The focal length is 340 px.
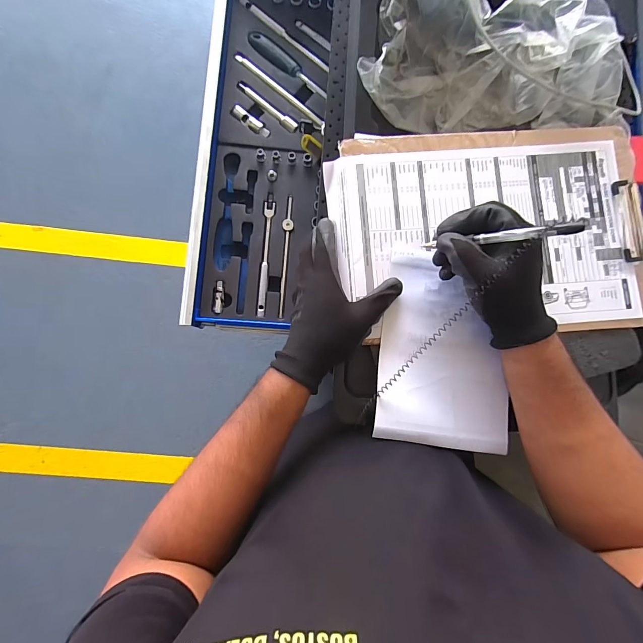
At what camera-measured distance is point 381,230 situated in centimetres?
38.6

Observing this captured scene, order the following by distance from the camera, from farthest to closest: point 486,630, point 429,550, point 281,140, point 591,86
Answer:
point 281,140 → point 591,86 → point 429,550 → point 486,630

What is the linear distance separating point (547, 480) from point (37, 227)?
6.532 ft

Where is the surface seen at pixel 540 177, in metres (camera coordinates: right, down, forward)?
(0.257, -0.168, 0.397)

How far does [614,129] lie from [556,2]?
15.6cm

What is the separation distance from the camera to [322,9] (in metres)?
0.594

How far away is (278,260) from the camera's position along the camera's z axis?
544mm

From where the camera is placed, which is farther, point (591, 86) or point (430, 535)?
point (591, 86)

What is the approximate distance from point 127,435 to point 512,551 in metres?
1.707

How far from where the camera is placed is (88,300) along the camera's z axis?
1.466 meters

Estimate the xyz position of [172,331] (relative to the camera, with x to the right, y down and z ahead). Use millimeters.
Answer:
(-678, 45, 1539)

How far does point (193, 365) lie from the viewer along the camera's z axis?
1.556m

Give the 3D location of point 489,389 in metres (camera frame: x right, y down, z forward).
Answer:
(0.182, 0.074, 0.368)

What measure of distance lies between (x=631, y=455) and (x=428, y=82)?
1.597 feet

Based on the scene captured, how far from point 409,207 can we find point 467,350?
0.174m

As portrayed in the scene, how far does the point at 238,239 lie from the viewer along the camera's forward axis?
543 mm

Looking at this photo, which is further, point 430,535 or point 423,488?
point 423,488

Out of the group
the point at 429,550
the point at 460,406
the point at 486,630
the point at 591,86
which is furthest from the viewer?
the point at 591,86

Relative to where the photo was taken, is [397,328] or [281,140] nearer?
[397,328]

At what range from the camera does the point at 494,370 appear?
1.210 feet

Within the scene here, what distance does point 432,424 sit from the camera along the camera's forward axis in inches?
14.04

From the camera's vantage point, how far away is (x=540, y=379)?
1.028 feet

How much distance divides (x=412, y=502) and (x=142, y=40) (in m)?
2.224
